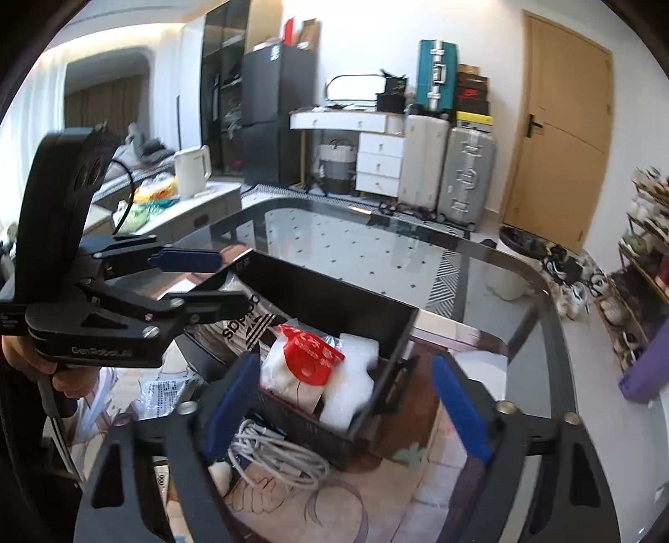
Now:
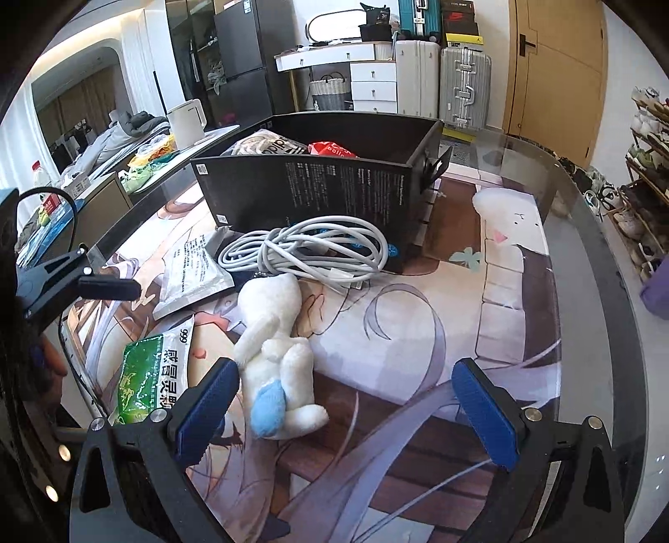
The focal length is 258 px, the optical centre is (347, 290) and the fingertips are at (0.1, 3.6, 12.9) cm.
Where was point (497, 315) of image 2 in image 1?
[420, 513]
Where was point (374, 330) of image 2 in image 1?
[311, 517]
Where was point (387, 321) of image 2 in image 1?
[323, 512]
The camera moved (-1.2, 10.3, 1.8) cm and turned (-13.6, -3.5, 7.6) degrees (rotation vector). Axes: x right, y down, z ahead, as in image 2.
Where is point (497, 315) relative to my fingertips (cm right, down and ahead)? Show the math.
Same point in image 1: (420, 513)
Lens distortion: too large to triangulate
Depth ≈ 13.9 cm
Right of the camera ≈ 9.2 cm
Down from the camera ≈ 1.6 cm
From the fingertips = (right, down, depth) - fingertips = (9.2, 1.6, 13.9) - (0.1, 3.6, 12.9) = (9.1, -2.0, 1.0) cm
Would the fingertips close on that exact spot? no
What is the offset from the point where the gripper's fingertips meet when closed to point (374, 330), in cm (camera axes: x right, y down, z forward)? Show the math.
Same point in image 1: (311, 517)
Lens distortion: too large to triangulate
Depth ≈ 14.0 cm
Right of the camera = (x - centre x) * depth / focal length = (374 - 347) * 14.0 / 258 = 1.5 cm
Down from the camera = (y - centre y) * depth / focal length = (330 - 290) * 14.0 / 258 = 2.2 cm
From the fingertips = (right, down, depth) - fingertips = (1.5, 2.2, 14.0) - (0.1, 3.6, 12.9) = (1.4, -1.4, 1.1) cm
Would the fingertips close on that exact spot? maybe
